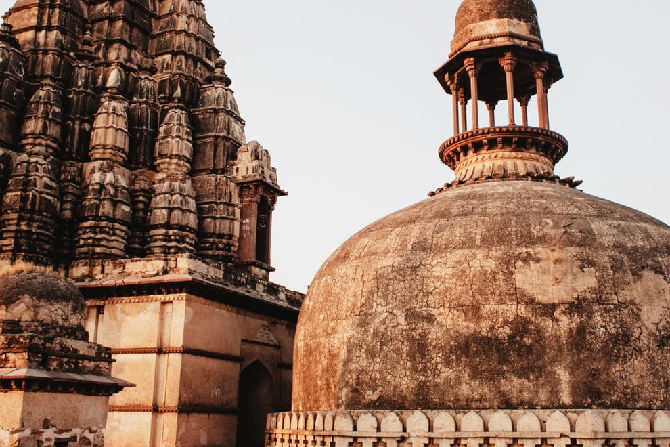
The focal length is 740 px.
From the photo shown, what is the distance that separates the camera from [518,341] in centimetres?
1289

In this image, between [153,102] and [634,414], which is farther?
[153,102]

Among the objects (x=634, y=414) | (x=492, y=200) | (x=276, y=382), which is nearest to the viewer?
(x=634, y=414)

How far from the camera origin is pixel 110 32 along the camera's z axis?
87.2 feet

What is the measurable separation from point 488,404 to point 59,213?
15249 millimetres

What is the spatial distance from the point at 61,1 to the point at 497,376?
20.9m

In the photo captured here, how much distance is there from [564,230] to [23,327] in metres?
9.76

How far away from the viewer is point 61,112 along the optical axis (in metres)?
24.3

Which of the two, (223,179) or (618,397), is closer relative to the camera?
(618,397)

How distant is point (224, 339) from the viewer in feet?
65.5

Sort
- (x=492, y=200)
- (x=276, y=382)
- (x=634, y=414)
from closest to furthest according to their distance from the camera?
(x=634, y=414), (x=492, y=200), (x=276, y=382)

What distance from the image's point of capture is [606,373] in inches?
493

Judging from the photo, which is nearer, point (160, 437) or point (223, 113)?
point (160, 437)

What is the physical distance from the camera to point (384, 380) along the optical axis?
13.8 m

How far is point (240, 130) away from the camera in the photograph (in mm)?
25610

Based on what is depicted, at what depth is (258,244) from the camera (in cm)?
2483

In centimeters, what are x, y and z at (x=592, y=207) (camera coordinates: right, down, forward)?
(532, -33, 1503)

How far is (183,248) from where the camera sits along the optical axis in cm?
2248

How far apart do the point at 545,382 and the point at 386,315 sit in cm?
325

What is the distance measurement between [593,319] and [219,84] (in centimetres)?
1679

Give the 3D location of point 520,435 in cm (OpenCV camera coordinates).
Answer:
(302, 344, 1197)

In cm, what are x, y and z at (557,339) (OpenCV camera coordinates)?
(389, 203, 1277)

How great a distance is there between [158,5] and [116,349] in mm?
14867
